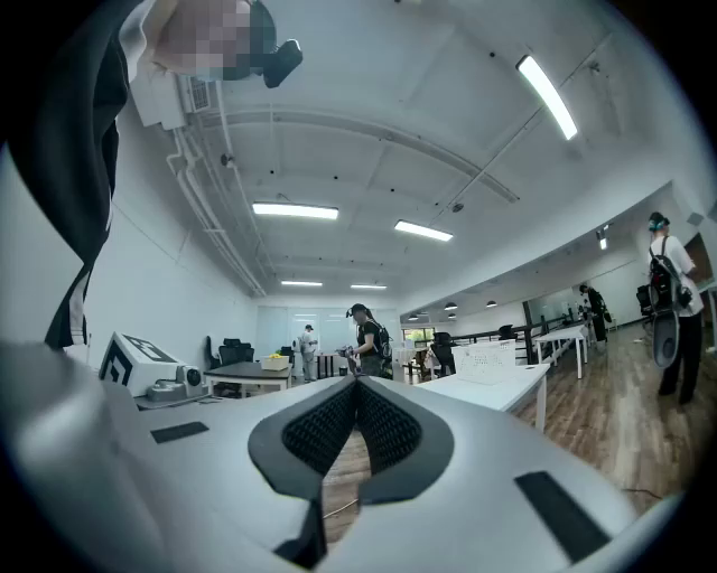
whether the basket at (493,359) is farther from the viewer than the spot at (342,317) no
